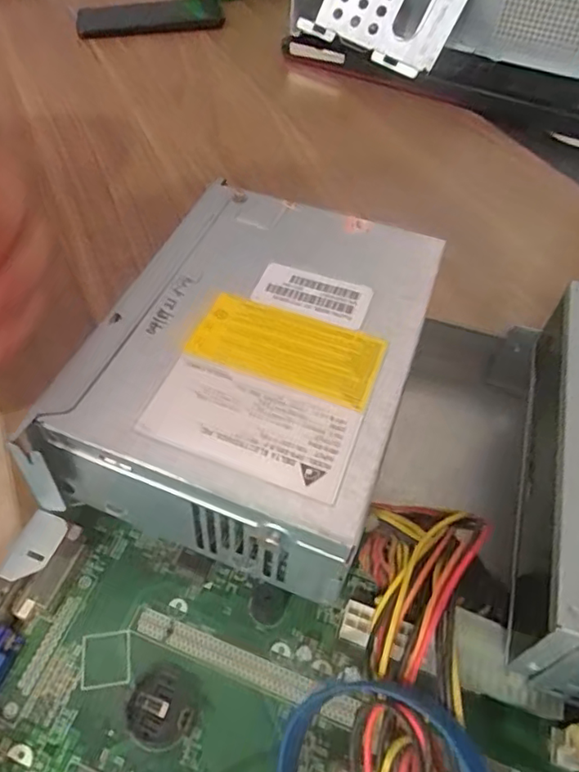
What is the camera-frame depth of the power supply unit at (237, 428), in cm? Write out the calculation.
Edge pixels: (281, 199), (171, 544)
Real size across the line of sight: about 14.4 cm
Size in pixels = sqrt((281 - 171)^2 + (544 - 199)^2) = 362 px
Focal length: about 580 px
Distance = focal length * real size / size in pixels = 580 * 14.4 / 362 = 23.1 cm
